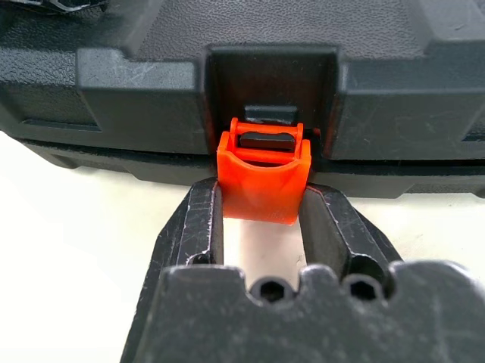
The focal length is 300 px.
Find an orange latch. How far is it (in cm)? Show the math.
Position in the image: (265, 192)
Opposite edges: (217, 167), (307, 174)
Span in the image = sqrt((307 - 217)^2 + (174 - 167)^2) = 90 px
Actual span: about 2.6 cm
Distance from the camera = focal length * actual span / span in the image = 300 * 2.6 / 90 = 8.7 cm
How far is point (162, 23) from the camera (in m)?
0.089
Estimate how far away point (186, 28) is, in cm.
8.6
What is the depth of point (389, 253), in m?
0.064
